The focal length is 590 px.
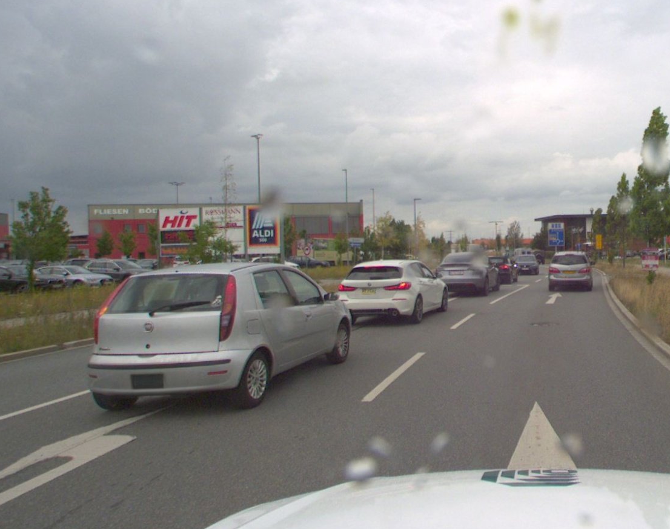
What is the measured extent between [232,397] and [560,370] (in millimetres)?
3863

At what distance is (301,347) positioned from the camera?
7478mm

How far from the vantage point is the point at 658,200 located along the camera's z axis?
18810 mm

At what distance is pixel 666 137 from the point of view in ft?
62.8

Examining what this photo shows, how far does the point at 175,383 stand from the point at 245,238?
3100 centimetres

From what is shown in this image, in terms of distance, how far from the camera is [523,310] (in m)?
15.2

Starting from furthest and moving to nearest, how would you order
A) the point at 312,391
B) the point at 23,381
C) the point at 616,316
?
the point at 616,316, the point at 23,381, the point at 312,391

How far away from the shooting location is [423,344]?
10190 mm

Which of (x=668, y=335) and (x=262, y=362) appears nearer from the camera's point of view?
(x=262, y=362)

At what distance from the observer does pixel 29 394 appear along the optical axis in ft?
28.5

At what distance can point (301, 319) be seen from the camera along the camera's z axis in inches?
295

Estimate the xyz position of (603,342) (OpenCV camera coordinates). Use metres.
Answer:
(4.47, 1.33, 9.15)

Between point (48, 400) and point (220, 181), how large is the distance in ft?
82.4

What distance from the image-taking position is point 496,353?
8.80m

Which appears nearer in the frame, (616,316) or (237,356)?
(237,356)

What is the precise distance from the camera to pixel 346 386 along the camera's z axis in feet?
23.6

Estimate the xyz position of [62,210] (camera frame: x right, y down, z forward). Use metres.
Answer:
(-11.22, -2.38, 31.05)

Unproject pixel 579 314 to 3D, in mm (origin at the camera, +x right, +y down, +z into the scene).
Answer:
(5912, 1250, 13430)

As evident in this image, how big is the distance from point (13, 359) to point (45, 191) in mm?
20428

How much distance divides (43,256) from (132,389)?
26.3 m

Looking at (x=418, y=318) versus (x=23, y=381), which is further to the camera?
(x=418, y=318)

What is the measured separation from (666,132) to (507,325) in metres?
12.7

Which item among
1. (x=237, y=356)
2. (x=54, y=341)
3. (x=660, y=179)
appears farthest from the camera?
(x=660, y=179)
